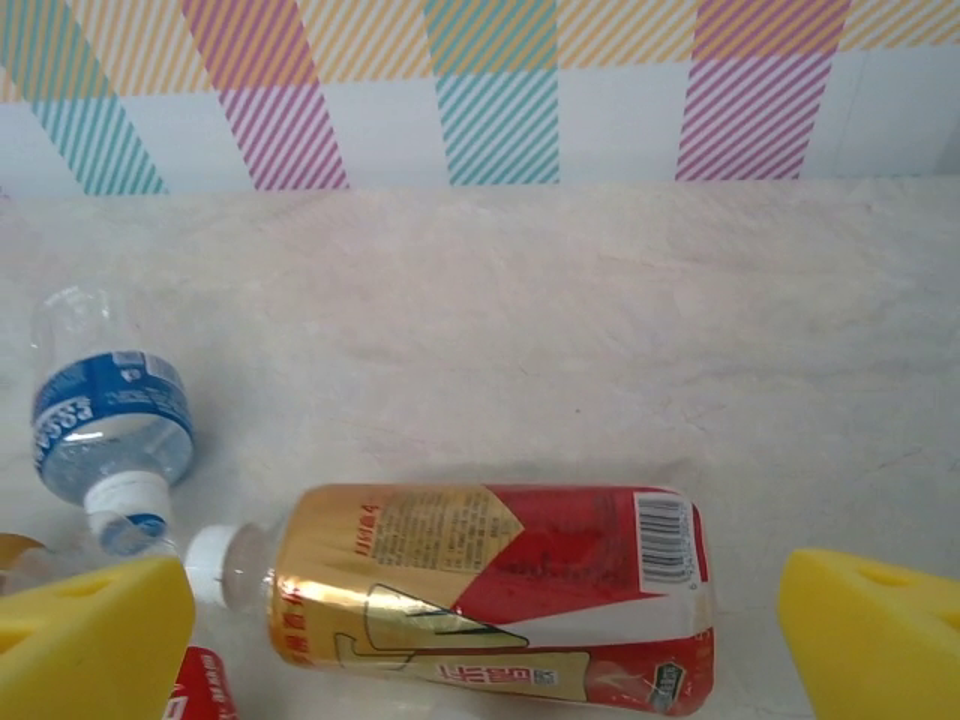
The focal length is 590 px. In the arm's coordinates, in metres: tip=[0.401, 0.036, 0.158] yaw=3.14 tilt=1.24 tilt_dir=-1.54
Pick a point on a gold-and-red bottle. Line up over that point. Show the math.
Gold-and-red bottle: at (495, 593)
Going straight down, the gripper lands: below the picture
Error right in the picture ≈ -0.003 m
Error up in the picture ≈ 0.035 m
Picture right, in the arm's axes = (cos(yaw), sin(yaw)) = (cos(3.14), sin(3.14)) = (-1.000, 0.002)
Picture up, in the arm's axes = (-sin(yaw), cos(yaw)) = (-0.002, -1.000)
Move = error right * picture right + error up * picture up = -0.003 * (-1.000, 0.002) + 0.035 * (-0.002, -1.000) = (0.003, -0.035) m
Target = tip + move = (0.401, 0.036) + (0.003, -0.035) = (0.404, 0.001) m
Length of the move = sqrt(0.003^2 + (-0.035)^2) = 0.035 m
Lined up to begin with (within 0.02 m)? 0.035 >= 0.02, so no
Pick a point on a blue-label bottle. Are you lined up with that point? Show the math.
Blue-label bottle: at (113, 420)
Going straight down, the gripper lands: below the picture
Error right in the picture ≈ -0.170 m
Error up in the picture ≈ 0.124 m
Picture right, in the arm's axes = (cos(yaw), sin(yaw)) = (cos(3.14), sin(3.14)) = (-1.000, 0.002)
Picture up, in the arm's axes = (-sin(yaw), cos(yaw)) = (-0.002, -1.000)
Move = error right * picture right + error up * picture up = -0.170 * (-1.000, 0.002) + 0.124 * (-0.002, -1.000) = (0.170, -0.124) m
Target = tip + move = (0.401, 0.036) + (0.170, -0.124) = (0.571, -0.088) m
Length of the move = sqrt(0.170^2 + (-0.124)^2) = 0.210 m
Lined up (within 0.02 m)? 0.210 >= 0.02, so no
